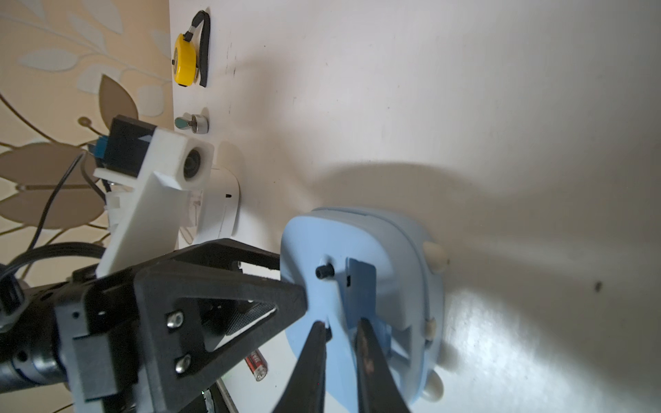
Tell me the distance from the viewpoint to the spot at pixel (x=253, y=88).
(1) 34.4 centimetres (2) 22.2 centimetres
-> (2) 22.2 centimetres
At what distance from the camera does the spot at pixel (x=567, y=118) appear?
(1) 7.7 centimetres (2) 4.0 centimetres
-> (1) 7.7 centimetres
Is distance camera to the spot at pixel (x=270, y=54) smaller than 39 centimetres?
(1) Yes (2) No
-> (1) Yes
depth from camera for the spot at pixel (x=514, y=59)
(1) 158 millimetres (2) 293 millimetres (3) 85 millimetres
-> (3) 85 millimetres
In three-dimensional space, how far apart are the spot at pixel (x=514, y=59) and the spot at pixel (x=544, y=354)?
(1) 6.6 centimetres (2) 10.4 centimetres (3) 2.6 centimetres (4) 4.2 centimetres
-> (2) 10.4 centimetres
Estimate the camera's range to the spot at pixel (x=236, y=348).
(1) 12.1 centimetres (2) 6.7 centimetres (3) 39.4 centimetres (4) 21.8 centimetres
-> (1) 12.1 centimetres
